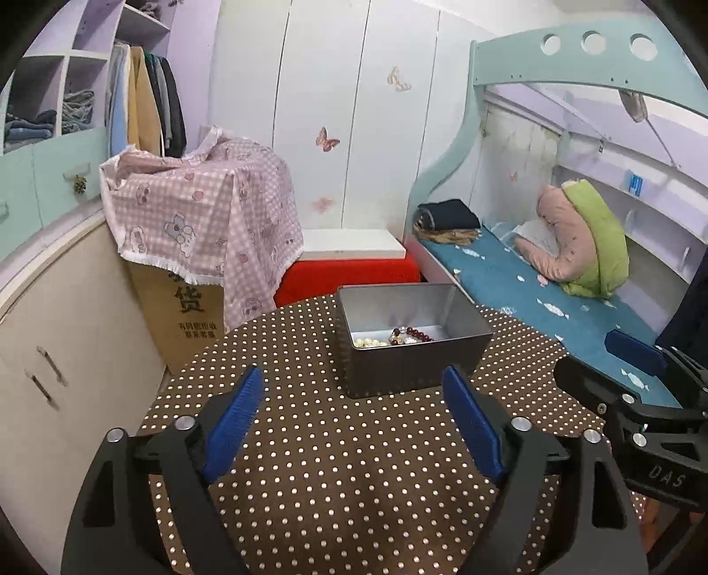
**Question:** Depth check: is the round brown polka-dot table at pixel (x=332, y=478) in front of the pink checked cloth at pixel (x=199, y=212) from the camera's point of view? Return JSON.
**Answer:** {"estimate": true}

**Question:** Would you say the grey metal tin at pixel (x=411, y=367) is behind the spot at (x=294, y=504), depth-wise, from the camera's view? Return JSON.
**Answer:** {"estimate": true}

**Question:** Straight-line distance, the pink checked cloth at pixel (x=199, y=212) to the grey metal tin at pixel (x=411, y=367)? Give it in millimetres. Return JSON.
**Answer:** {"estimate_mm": 654}

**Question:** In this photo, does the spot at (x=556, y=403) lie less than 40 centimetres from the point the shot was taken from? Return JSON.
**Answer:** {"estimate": true}

